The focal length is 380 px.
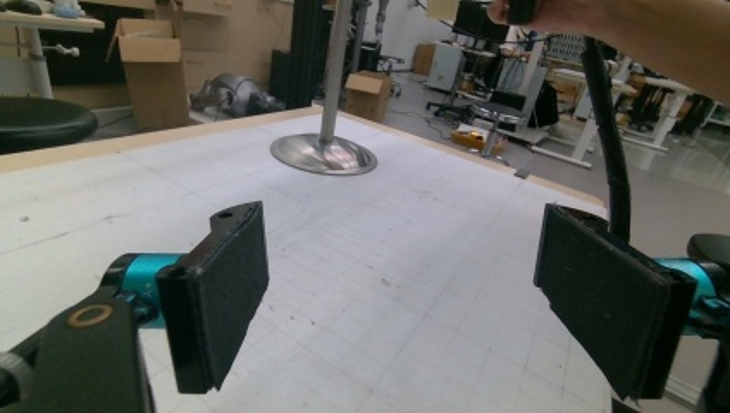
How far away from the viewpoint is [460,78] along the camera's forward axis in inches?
142.51

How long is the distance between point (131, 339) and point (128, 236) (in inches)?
11.09

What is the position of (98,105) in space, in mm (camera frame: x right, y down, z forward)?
(-1607, -608, 2237)

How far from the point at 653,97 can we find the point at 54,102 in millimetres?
5116

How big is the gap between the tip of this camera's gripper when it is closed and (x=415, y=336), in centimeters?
16.0

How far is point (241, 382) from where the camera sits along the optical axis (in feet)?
0.65

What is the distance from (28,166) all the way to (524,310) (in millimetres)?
472

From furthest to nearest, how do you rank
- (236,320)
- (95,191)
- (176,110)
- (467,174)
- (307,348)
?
(176,110)
(467,174)
(95,191)
(307,348)
(236,320)

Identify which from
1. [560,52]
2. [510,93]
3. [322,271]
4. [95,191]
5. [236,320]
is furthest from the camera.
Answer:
[560,52]

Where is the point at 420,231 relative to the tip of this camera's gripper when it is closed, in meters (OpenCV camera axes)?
(0.047, 0.018, 0.264)

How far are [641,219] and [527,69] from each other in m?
1.69

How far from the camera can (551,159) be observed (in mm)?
3210

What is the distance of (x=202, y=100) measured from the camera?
99.23 inches

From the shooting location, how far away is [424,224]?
39.4cm

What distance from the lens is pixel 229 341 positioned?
75mm

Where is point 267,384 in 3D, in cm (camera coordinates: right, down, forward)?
(-5.3, 9.6, 20.1)

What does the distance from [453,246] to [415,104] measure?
361.2cm

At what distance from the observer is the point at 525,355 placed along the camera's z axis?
25.2cm

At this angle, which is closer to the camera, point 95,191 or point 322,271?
point 322,271

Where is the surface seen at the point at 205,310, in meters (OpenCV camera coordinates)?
(-0.028, 0.018, 0.066)

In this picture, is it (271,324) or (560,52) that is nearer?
(271,324)

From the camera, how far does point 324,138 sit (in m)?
0.51

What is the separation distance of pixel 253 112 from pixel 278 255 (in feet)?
7.80

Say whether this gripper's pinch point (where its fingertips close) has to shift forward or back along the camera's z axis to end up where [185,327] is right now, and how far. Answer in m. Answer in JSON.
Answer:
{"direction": "back", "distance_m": 0.049}

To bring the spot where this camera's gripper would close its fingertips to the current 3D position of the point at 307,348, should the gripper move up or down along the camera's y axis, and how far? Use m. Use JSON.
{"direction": "down", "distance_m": 0.079}

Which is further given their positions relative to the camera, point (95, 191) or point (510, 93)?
point (510, 93)

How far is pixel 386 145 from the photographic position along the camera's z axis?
0.61m
